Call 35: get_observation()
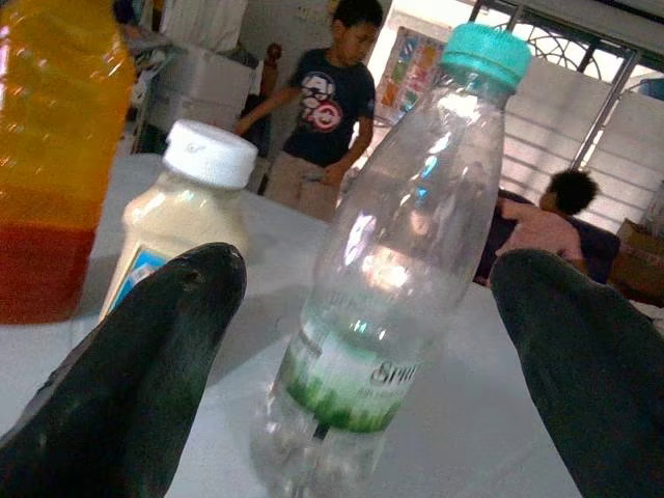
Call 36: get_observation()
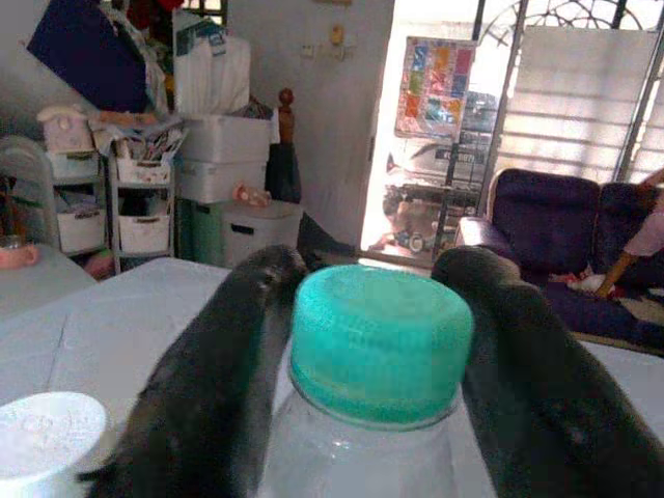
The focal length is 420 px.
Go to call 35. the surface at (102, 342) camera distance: 6.0 cm
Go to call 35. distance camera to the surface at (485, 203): 14.4 cm
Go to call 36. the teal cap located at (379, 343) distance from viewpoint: 6.2 cm
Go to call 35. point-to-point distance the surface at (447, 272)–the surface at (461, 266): 0.6 cm
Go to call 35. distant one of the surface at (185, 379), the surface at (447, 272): The surface at (447, 272)
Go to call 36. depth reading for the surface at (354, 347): 6.2 cm
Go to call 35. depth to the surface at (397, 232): 14.6 cm
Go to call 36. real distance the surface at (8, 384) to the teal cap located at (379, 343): 40.7 cm
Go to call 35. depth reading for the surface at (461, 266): 14.9 cm
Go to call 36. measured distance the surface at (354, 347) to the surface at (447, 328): 1.6 cm
